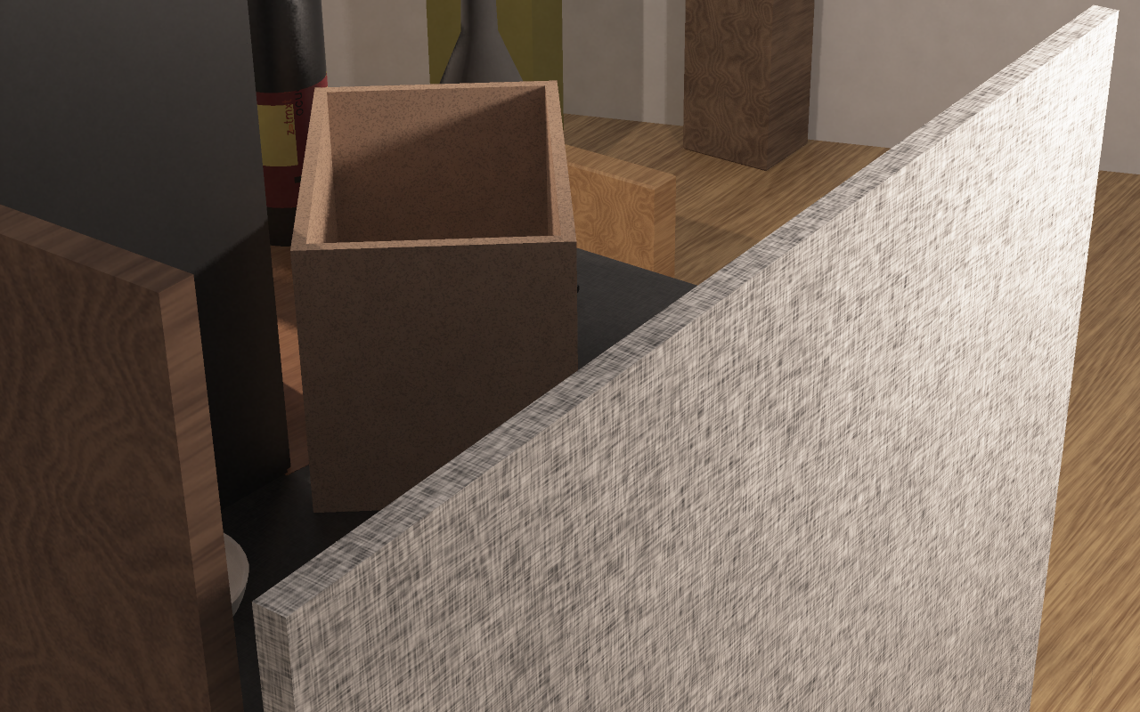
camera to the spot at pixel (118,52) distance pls Close to 4.4 feet.
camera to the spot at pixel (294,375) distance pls Close to 5.6 feet.
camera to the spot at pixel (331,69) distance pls Close to 14.0 feet.
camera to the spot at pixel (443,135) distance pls Close to 5.6 feet.
